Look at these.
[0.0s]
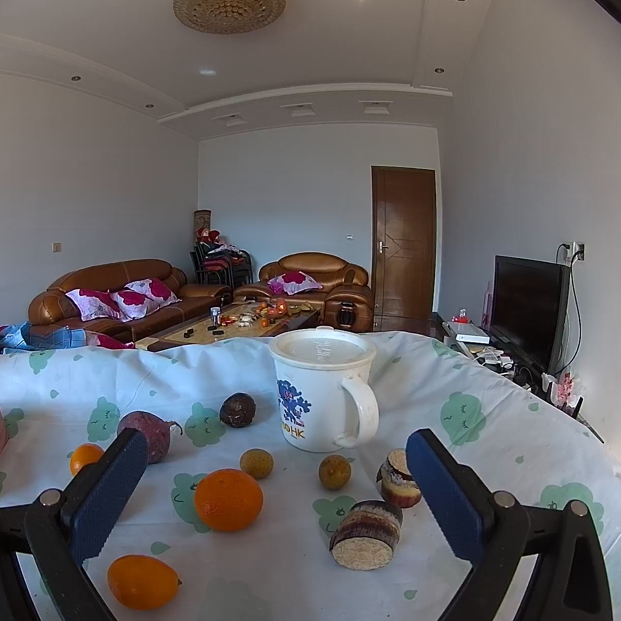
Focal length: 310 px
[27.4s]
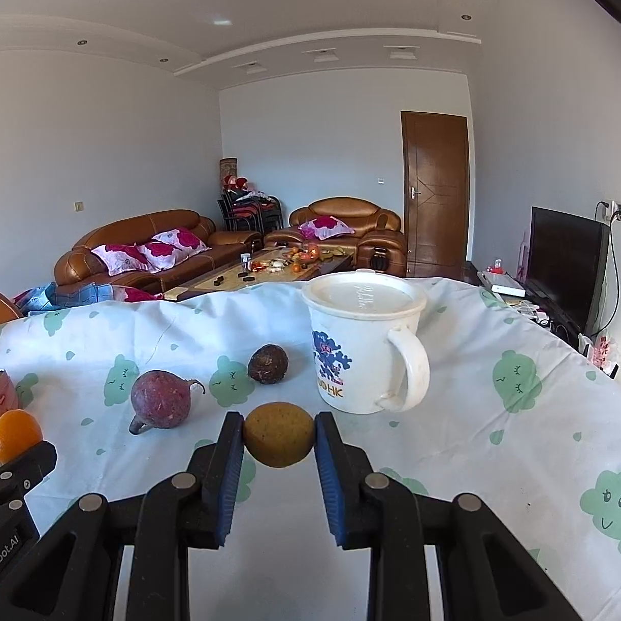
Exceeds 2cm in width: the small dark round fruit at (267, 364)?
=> yes
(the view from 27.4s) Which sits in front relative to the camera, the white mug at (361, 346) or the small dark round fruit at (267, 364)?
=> white mug
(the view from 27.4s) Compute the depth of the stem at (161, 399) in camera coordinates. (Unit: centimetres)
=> 22.1
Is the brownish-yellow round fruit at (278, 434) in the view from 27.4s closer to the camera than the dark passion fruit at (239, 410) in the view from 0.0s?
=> yes
